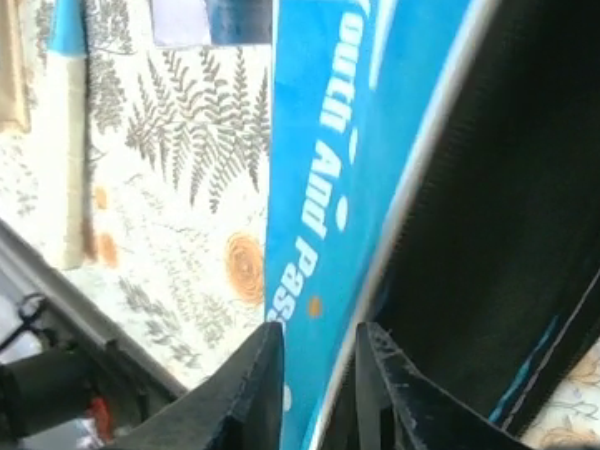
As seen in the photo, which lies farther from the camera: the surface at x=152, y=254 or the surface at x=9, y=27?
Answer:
surface at x=9, y=27
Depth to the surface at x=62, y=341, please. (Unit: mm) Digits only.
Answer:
570
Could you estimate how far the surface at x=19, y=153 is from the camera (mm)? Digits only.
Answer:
589
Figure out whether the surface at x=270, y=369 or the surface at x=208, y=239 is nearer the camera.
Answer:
surface at x=270, y=369
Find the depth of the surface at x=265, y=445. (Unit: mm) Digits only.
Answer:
125
